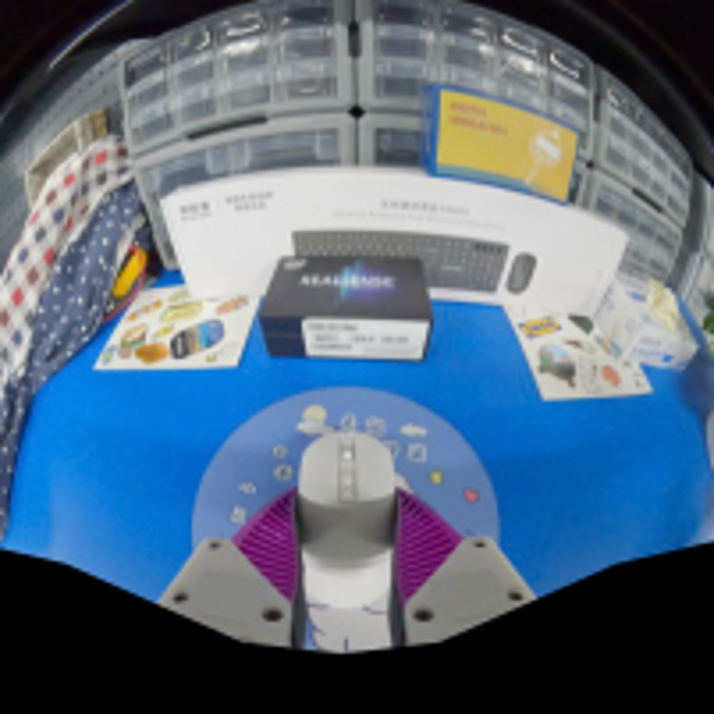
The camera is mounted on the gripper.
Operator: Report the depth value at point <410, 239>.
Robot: 286 millimetres.
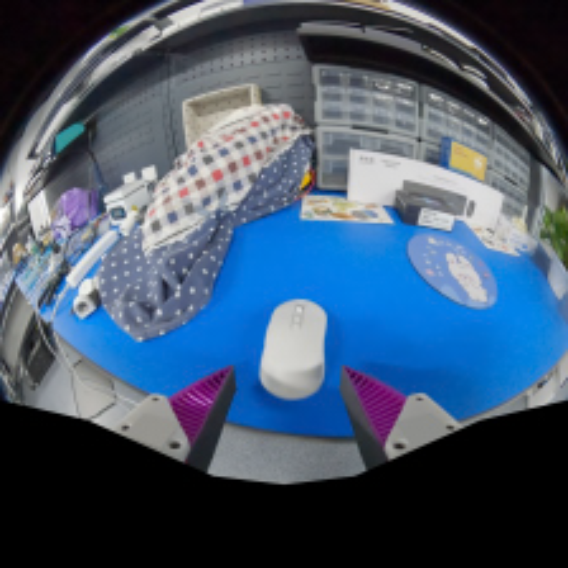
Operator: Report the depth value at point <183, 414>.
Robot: 86 millimetres.
